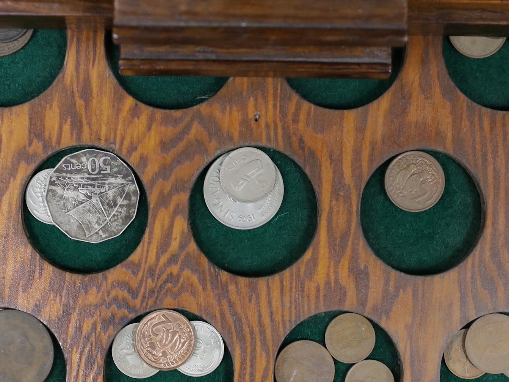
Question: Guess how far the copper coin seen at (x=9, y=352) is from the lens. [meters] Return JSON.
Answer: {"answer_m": 0.32}

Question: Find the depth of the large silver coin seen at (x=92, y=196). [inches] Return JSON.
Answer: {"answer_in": 12}

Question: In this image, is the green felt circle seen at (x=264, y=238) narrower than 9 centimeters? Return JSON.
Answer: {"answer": true}

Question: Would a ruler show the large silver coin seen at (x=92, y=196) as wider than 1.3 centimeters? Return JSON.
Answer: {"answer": true}

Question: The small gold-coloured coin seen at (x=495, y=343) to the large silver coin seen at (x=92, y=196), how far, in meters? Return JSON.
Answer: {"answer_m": 0.15}

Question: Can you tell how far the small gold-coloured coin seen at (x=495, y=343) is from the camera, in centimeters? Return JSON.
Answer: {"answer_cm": 32}

